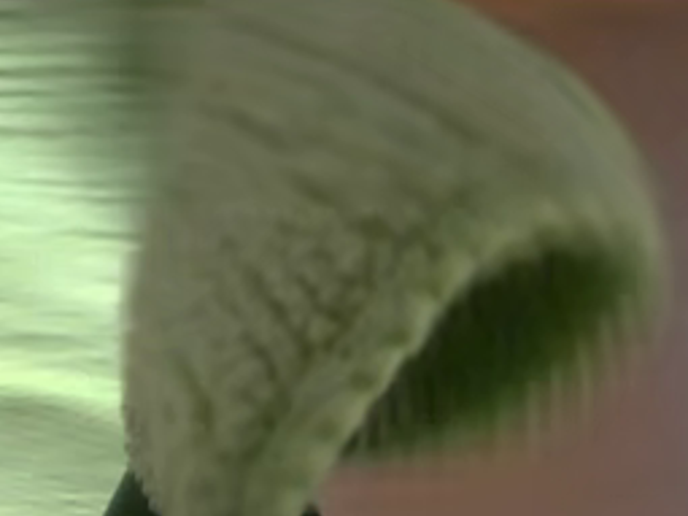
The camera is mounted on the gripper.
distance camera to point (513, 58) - 168 millimeters
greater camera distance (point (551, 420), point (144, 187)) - point (551, 420)
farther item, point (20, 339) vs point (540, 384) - point (540, 384)
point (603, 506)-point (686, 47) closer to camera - point (686, 47)
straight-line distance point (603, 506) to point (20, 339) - 140 millimeters
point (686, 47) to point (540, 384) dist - 76 millimeters
